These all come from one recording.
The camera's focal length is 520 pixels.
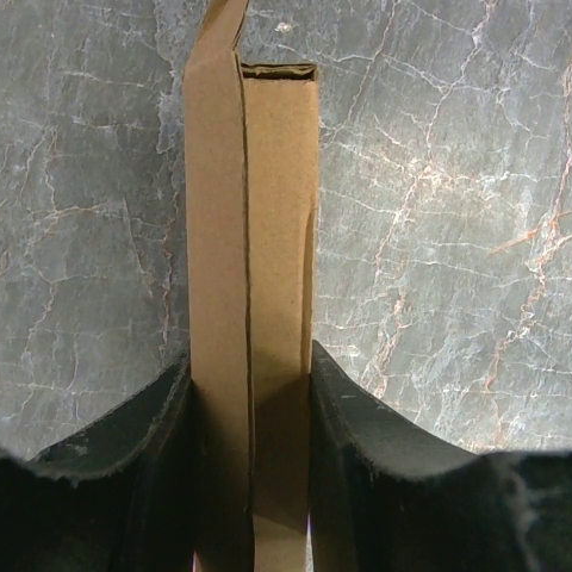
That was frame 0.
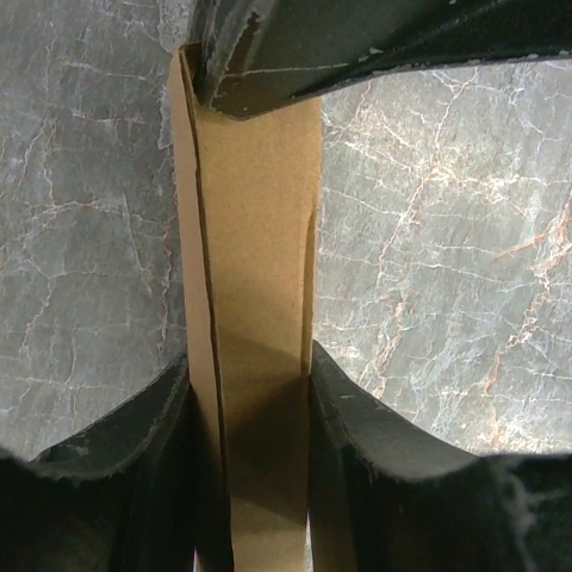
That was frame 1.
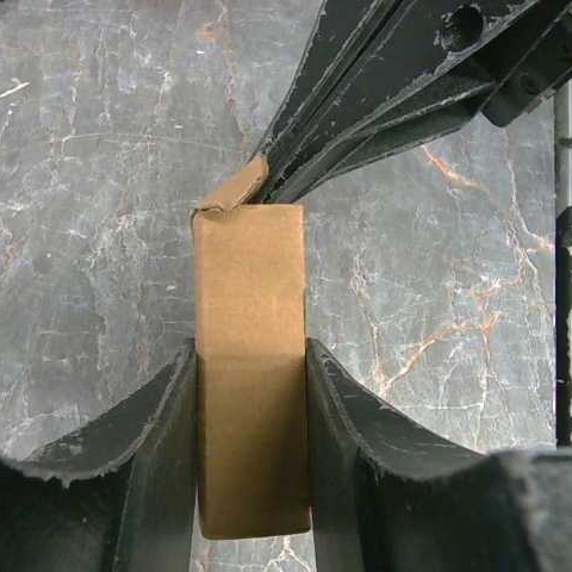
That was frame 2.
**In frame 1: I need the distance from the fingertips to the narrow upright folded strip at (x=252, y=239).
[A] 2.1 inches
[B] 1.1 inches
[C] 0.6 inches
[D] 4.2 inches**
[A] 2.1 inches

